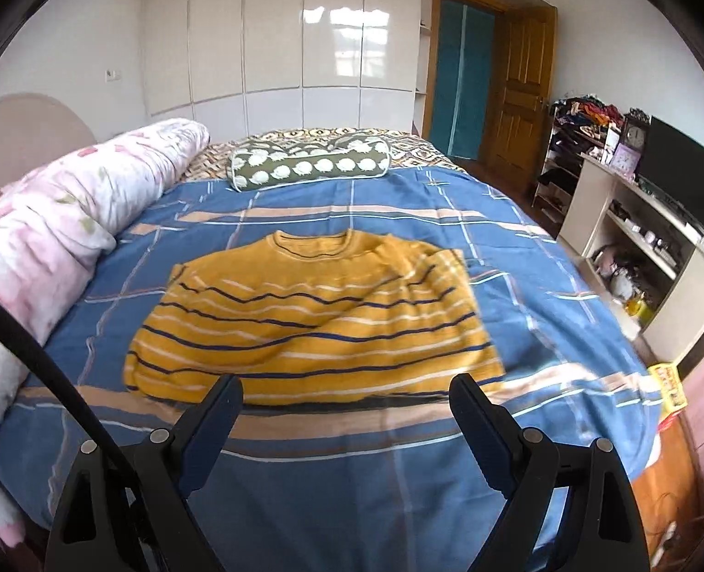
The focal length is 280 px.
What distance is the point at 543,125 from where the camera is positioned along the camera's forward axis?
175.3 cm

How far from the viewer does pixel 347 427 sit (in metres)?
0.230

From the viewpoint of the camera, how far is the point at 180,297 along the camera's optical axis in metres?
0.312

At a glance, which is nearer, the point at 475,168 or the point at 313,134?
the point at 313,134

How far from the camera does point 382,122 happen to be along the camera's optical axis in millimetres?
1943

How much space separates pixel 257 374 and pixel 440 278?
0.244 metres

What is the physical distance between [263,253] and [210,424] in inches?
14.82

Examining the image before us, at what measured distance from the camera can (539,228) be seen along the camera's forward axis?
21.57 inches

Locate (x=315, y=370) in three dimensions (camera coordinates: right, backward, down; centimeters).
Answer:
(-3.2, -24.0, 7.4)

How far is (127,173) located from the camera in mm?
442

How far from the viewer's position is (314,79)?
1.634 metres

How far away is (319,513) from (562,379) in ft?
0.963

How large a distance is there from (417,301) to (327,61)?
6.771 feet

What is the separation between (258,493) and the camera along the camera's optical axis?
0.176m

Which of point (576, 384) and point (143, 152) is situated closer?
point (576, 384)

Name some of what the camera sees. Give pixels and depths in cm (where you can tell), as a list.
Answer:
- small yellow sweater [312, 321]: 29.0 cm
- rolled pink floral quilt [74, 211]
- green bolster pillow [308, 167]: 62.6 cm
- blue checked bedspread [395, 472]: 19.7 cm
- TV [679, 172]

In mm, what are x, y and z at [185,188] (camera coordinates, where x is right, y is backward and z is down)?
(-447, -632, -267)

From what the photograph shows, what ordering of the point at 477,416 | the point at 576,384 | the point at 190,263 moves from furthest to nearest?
the point at 190,263 > the point at 576,384 > the point at 477,416
